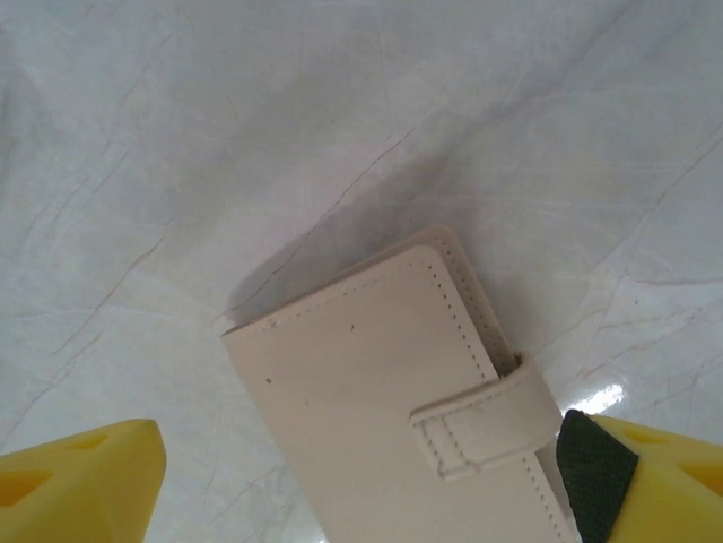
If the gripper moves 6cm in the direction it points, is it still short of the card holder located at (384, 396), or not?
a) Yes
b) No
b

